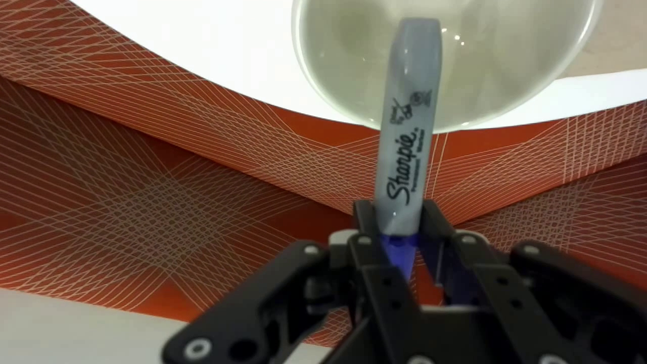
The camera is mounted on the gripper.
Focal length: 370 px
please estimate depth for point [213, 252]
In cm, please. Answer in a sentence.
Its depth is about 76.1 centimetres.
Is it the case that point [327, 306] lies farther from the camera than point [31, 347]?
No.
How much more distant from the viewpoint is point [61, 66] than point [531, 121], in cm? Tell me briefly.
Just about 30.1 centimetres.
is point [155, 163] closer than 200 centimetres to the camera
Yes.
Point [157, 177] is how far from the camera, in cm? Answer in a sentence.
The camera is 72.6 centimetres from point [157, 177].
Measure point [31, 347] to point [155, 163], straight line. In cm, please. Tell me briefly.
About 37.5 centimetres apart.
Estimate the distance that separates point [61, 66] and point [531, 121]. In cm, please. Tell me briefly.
About 67.5 centimetres, straight-line.
